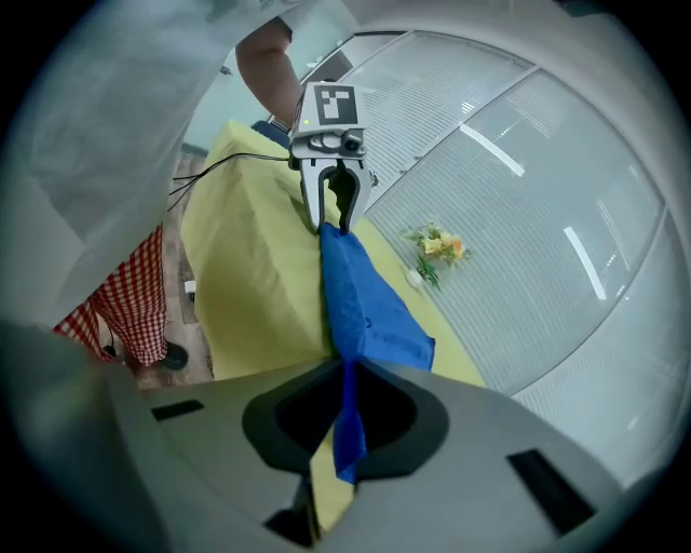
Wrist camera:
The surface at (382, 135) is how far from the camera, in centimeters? 70.3
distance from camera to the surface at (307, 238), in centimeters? 20.2
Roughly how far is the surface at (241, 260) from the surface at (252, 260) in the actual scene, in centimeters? 1.8
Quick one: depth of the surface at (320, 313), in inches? 5.4
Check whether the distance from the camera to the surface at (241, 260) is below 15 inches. yes
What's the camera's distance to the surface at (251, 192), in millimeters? 175
